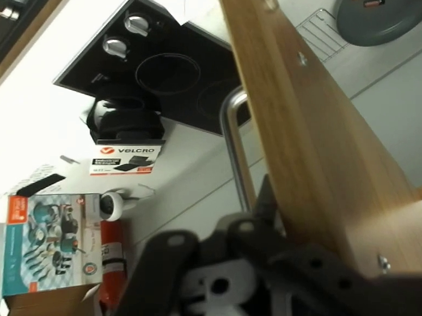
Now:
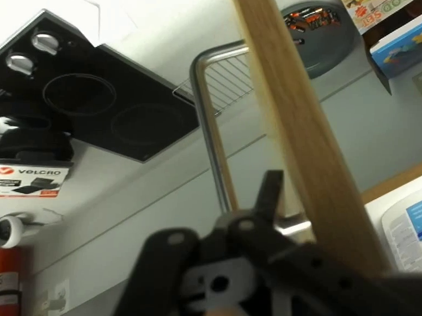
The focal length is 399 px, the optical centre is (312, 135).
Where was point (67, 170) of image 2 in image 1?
[159, 147]
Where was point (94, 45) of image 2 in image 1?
[180, 23]
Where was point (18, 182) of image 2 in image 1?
[118, 160]
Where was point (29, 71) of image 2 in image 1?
[123, 54]
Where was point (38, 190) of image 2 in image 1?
[135, 167]
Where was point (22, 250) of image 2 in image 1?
[122, 222]
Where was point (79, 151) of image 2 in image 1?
[168, 129]
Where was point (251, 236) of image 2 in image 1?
on the gripper
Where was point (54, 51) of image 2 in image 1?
[145, 33]
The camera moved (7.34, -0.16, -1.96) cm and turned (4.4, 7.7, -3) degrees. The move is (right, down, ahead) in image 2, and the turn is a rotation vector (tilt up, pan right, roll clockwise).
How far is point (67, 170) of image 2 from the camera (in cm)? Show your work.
In image 1: (159, 147)
Lens distortion: small
Without the rotation = (159, 147) rotated by (-4.4, -7.7, 3) degrees = (92, 170)
Shift in x = 92 - 67 = 25 px
Pixels from centre = 92 - 312 = -220 px
Depth = (focal length * move right - pixels from centre * move ahead) / shift = (399 * 7.34 - (-220) * (-1.96)) / 25 = (2928.66 - 431.2) / 25 = 2497.46 / 25 = 99.9 cm
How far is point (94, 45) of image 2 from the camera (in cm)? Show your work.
In image 1: (180, 23)
Lens distortion: small
Without the rotation = (180, 23) rotated by (-4.4, -7.7, 3) degrees = (126, 42)
Shift in x = 126 - 94 = 32 px
Pixels from centre = 126 - 312 = -186 px
Depth = (focal length * move right - pixels from centre * move ahead) / shift = (399 * 7.34 - (-186) * (-1.96)) / 32 = (2928.66 - 364.56) / 32 = 2564.1 / 32 = 80.1 cm
